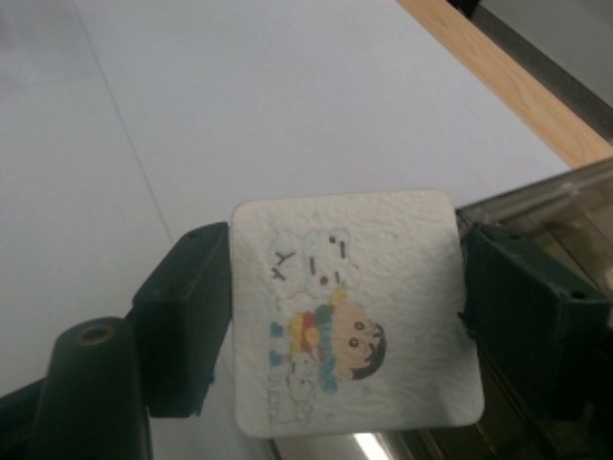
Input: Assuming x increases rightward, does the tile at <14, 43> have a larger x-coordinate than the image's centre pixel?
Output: no
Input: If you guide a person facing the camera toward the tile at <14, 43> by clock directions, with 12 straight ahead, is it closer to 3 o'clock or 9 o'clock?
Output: 3 o'clock
